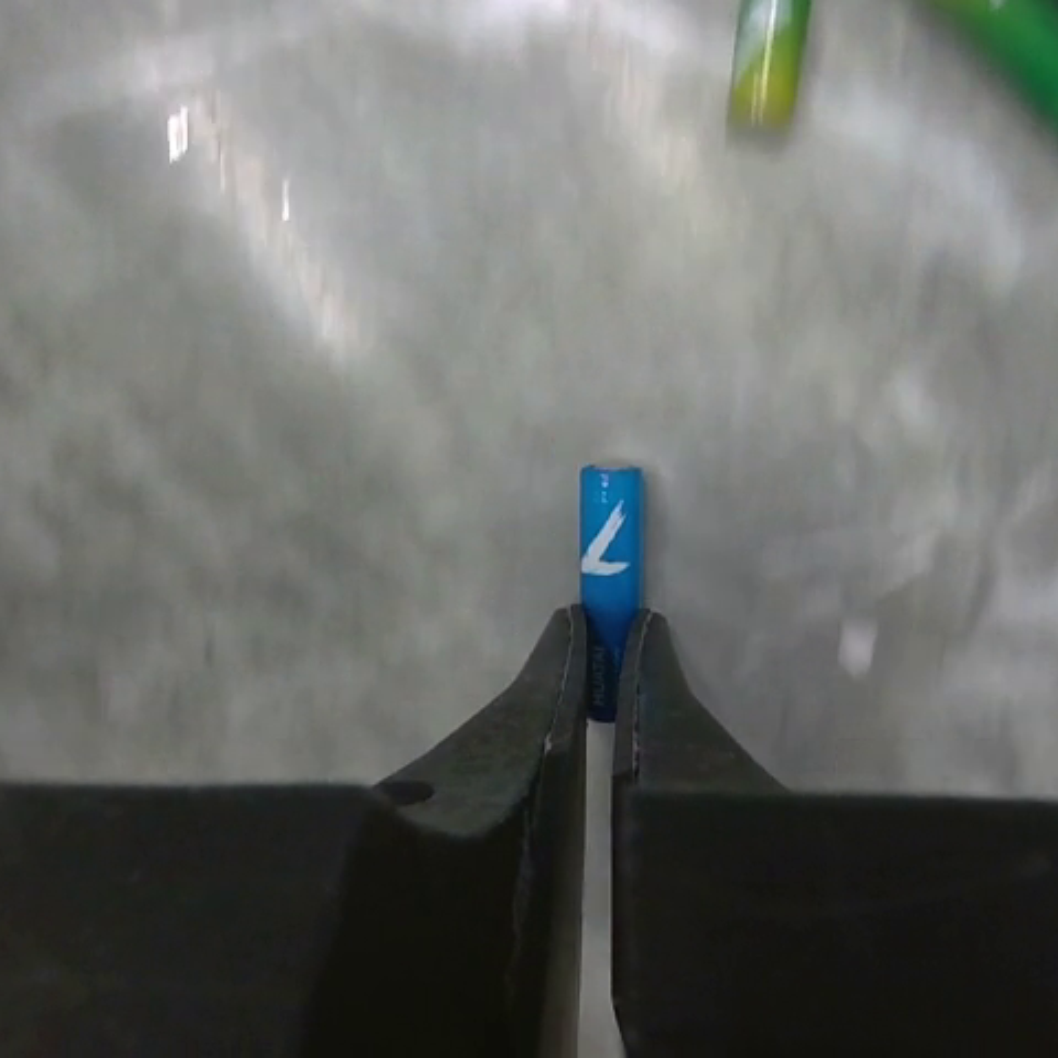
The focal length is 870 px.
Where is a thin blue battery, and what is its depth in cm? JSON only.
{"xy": [613, 490], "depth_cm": 14.0}
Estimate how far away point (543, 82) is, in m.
0.137
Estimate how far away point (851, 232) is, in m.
0.140
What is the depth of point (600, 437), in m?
0.148
